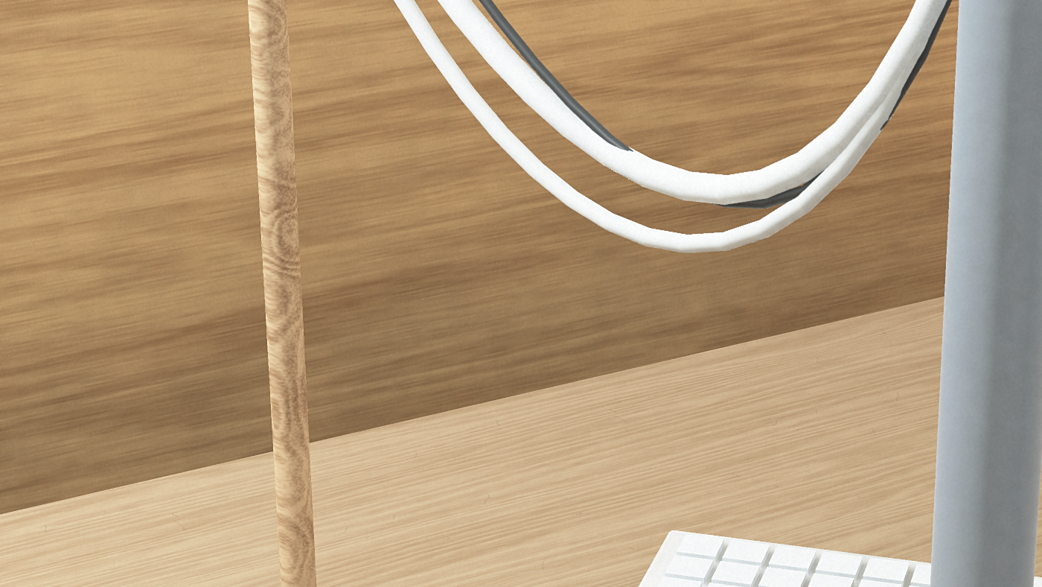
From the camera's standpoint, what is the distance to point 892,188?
4.692ft

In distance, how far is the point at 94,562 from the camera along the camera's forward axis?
1.070 metres

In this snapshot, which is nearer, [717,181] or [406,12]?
[717,181]

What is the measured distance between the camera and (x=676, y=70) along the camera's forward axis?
4.381 feet

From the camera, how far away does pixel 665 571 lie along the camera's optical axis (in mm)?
1025

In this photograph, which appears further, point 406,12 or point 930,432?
point 930,432

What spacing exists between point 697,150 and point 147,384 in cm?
32.0

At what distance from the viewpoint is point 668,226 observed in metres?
1.366

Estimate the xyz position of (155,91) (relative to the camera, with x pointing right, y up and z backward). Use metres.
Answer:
(-0.171, 0.094, -1.200)

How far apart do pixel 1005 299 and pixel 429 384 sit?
683 millimetres

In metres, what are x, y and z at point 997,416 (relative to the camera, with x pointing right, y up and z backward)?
(0.127, -0.033, -0.680)

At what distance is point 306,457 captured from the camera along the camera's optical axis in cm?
93.4

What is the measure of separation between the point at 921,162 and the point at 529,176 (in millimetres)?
251

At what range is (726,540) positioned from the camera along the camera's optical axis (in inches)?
41.31

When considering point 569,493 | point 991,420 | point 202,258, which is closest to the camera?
point 991,420

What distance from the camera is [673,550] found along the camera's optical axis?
1.042 m

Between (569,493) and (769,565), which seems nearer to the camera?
(769,565)

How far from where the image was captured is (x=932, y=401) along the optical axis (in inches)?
47.54

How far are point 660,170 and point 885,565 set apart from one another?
0.318 metres

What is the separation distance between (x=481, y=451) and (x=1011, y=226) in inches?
20.96

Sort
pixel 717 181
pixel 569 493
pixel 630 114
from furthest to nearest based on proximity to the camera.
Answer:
pixel 630 114, pixel 569 493, pixel 717 181

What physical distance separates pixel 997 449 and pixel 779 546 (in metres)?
0.360

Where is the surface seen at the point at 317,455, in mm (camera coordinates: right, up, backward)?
(-93, -74, -1163)
